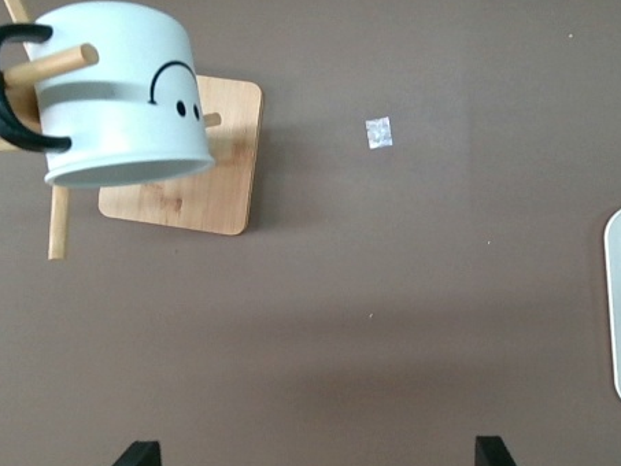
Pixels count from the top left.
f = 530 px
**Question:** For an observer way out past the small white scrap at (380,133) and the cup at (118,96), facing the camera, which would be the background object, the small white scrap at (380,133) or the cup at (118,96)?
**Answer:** The cup.

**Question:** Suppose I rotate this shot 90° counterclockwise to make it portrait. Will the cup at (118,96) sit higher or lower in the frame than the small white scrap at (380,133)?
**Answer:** Lower.

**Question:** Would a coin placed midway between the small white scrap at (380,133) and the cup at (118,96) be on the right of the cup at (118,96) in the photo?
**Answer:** Yes.

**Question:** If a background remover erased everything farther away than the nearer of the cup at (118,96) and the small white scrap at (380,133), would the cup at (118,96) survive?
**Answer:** Yes.

